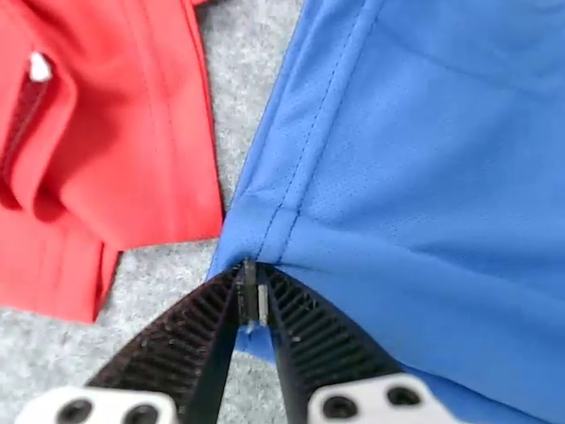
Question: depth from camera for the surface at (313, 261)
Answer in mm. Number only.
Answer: 134

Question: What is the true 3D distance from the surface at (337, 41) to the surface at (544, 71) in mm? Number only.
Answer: 73

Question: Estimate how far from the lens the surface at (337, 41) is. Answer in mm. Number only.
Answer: 132

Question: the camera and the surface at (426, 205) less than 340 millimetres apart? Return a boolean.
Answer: True

